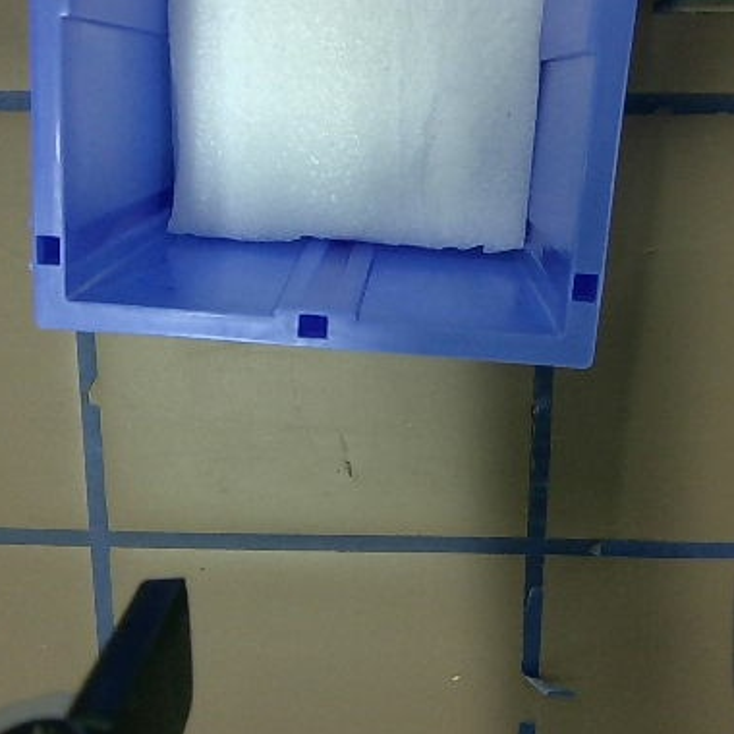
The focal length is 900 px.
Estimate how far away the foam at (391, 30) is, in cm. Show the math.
Real size ~ 16.0 cm
Opposite edges: (170, 30), (537, 30)
Size in the image = 537 - 170 = 367 px
Depth = focal length * real size / size in the image = 900 * 16.0 / 367 = 39.2 cm
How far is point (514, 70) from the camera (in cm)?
39.2
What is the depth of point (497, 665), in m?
0.51
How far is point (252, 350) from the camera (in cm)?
46.5
